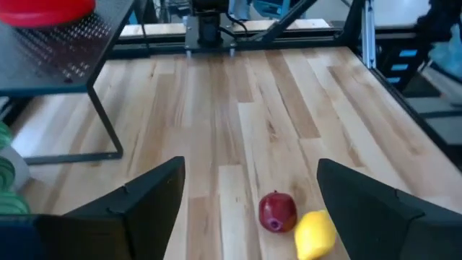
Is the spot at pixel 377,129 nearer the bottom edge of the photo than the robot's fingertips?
no

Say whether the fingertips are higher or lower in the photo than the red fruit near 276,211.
higher

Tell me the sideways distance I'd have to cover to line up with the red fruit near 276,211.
4.0 centimeters right

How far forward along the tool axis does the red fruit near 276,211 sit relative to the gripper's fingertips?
12.2 centimeters

